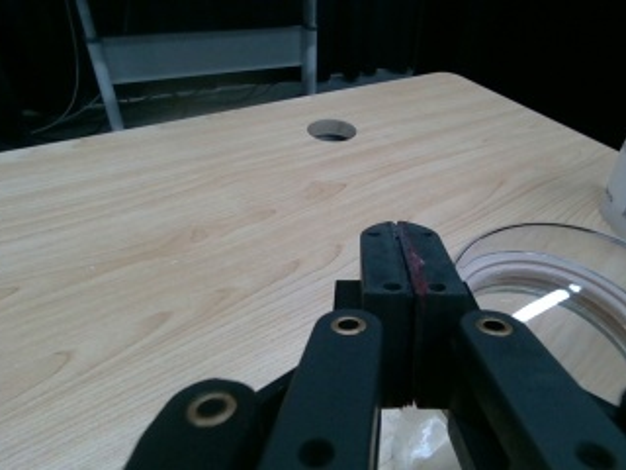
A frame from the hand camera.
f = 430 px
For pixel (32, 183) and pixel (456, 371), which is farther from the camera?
The farther one is pixel (32, 183).
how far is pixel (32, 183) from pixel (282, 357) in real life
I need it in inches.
Around 9.9 inches, point to point.
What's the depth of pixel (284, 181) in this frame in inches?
Estimated at 14.0 inches.
